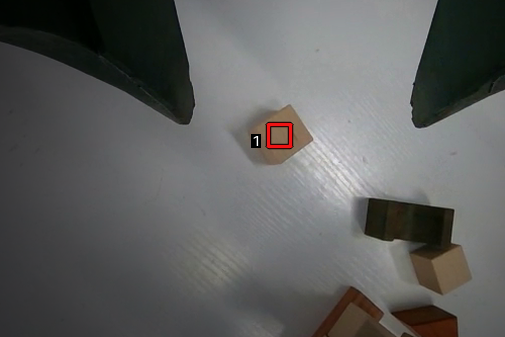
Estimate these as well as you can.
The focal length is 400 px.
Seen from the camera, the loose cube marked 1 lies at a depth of two hundred sixty-six millimetres.
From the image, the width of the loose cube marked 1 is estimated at thirty-four millimetres.
